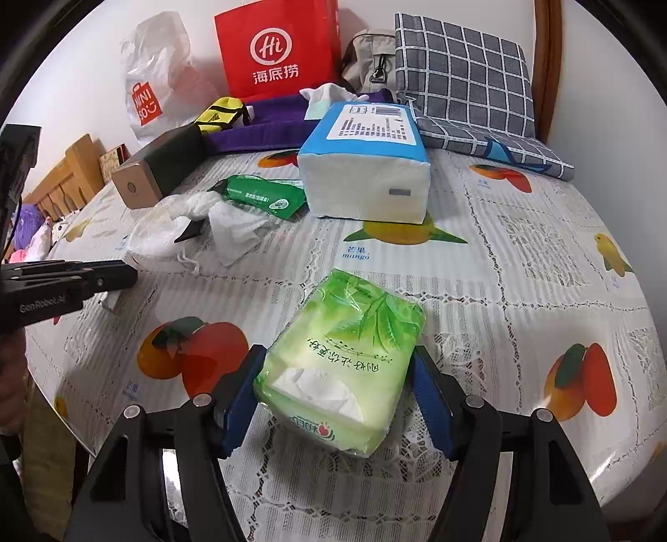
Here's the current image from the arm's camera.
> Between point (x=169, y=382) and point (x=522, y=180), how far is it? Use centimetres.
38.8 centimetres.
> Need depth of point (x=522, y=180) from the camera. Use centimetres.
23.6 centimetres.
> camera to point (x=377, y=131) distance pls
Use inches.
6.6 inches.
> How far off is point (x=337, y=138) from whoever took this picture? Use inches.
6.4 inches.
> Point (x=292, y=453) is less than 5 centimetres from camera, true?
Nope.
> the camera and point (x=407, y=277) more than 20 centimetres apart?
Nope.
